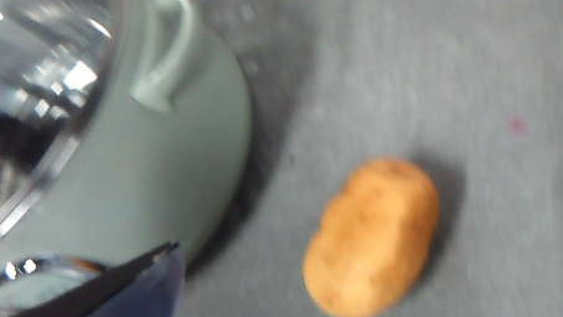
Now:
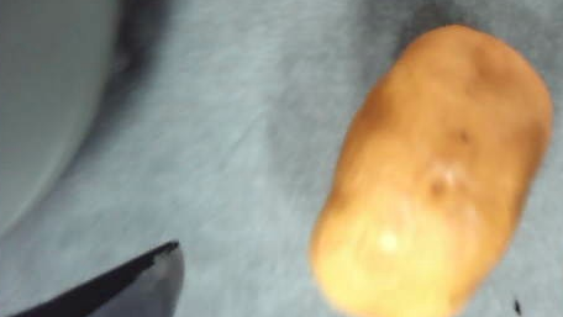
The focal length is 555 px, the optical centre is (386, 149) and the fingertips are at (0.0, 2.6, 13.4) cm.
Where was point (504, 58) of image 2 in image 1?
[406, 167]
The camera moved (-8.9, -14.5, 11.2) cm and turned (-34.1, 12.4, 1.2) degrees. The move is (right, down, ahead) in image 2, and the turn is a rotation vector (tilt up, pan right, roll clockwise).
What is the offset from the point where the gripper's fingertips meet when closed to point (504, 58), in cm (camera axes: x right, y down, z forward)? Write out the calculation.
In image 1: (406, 167)
Lens distortion: small
Without the rotation = (406, 167) rotated by (34.1, -12.4, -1.2) degrees = (270, -205)
Disparity in y = -205 − 58 = -263 px
Pixels from centre = -205 − 149 = -354 px
Depth = (focal length × move down − pixels from centre × move ahead) ÷ disparity = (555 × (-14.5) − (-354) × 11.2) ÷ (-263) = (-8047.5 − (-3964.8)) ÷ (-263) = -4082.7 ÷ (-263) = 15.5 cm
Right of the camera = (x − centre x) × depth ÷ focal length = (504 − 386) × 15.5 ÷ 555 = 3.3 cm
Down from the camera = (y − centre y) × depth ÷ focal length = (58 − 149) × 15.5 ÷ 555 = -2.5 cm
Offset = (right, down, depth) − fingertips = (3.3, -2.5, 15.5) − (0.0, 2.6, 13.4) = (3.3, -5.1, 2.1) cm
Between the fingers? no
